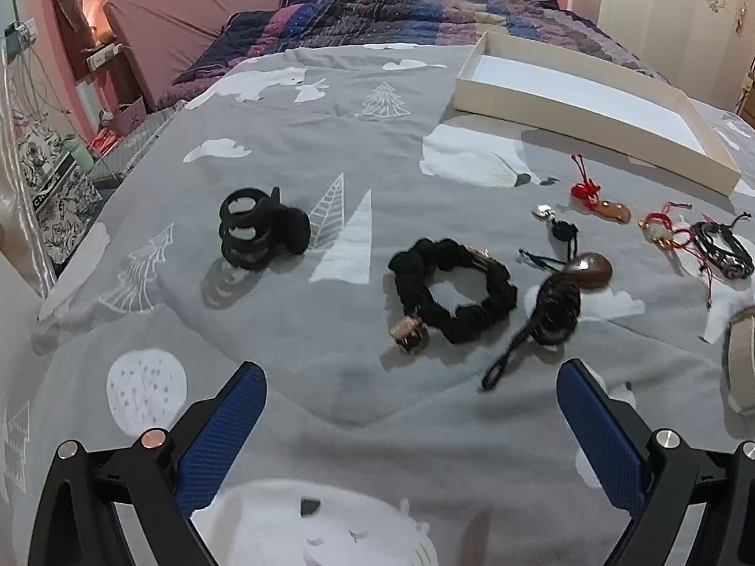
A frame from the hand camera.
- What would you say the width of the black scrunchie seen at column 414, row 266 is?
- About 6.5 centimetres.
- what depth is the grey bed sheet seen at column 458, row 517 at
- About 12.1 centimetres.
